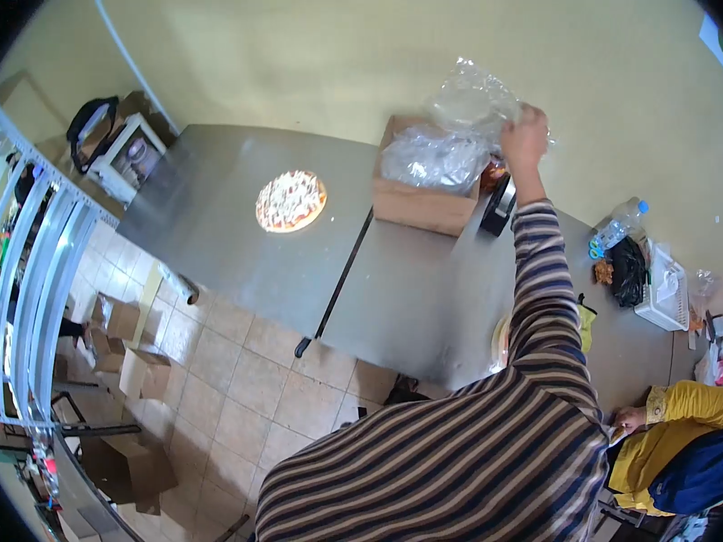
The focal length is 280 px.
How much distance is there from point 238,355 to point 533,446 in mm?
1447

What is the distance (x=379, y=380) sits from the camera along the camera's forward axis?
122.6 centimetres

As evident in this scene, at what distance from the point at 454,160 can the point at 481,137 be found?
5.30 inches

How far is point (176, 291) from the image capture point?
1.373 metres

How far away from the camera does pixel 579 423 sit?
13.7 centimetres

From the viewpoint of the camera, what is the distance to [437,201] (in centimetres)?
55.4

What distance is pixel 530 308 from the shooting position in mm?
297

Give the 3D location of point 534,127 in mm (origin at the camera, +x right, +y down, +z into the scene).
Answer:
(269, -228, 329)

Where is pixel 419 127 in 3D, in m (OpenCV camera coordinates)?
(0.141, -0.358, 0.614)

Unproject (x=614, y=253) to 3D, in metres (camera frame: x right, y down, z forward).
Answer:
(0.823, -0.061, 0.620)

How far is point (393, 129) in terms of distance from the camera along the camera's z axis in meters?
0.627

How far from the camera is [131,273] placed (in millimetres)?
1489

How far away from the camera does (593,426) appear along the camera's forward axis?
0.130 m

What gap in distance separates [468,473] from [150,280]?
2.010m

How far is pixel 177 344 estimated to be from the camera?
4.378 feet

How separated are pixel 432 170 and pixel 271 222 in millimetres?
420
